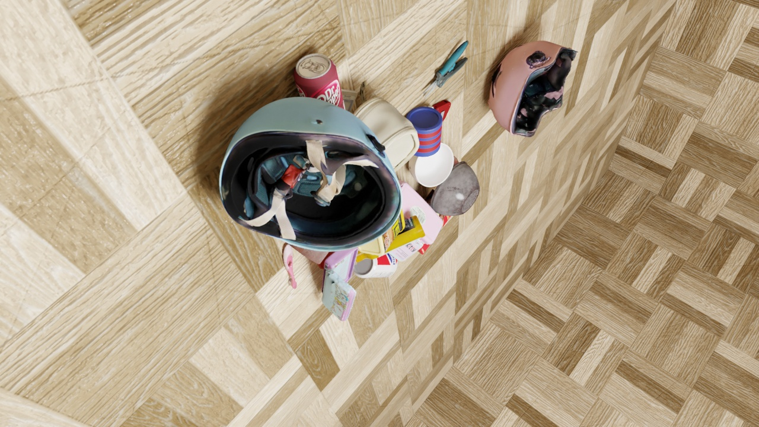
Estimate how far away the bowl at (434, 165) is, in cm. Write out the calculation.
Edges: (413, 177), (454, 156)
Actual span across the line of sight ≈ 10.4 cm
Span in the image = √((454 − 413)² + (177 − 156)²) = 46 px
Focal length ≈ 540 px
Distance = focal length × actual span ÷ span in the image = 540 × 10.4 ÷ 46 = 122.1 cm
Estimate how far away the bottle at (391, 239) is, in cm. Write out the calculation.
Edges: (356, 259), (422, 228)
Actual span across the line of sight ≈ 16.5 cm
Span in the image = √((422 − 356)² + (259 − 228)²) = 73 px
Distance = focal length × actual span ÷ span in the image = 540 × 16.5 ÷ 73 = 122.1 cm
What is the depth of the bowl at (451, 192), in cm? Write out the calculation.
Edges: (472, 169), (436, 212)
Actual span across the line of sight ≈ 13.6 cm
Span in the image = √((472 − 436)² + (212 − 169)²) = 56 px
Distance = focal length × actual span ÷ span in the image = 540 × 13.6 ÷ 56 = 131.1 cm
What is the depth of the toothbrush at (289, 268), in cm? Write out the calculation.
Edges: (288, 243), (291, 287)
Actual span across the line of sight ≈ 8.7 cm
Span in the image = √((291 − 288)² + (287 − 243)²) = 44 px
Distance = focal length × actual span ÷ span in the image = 540 × 8.7 ÷ 44 = 106.8 cm
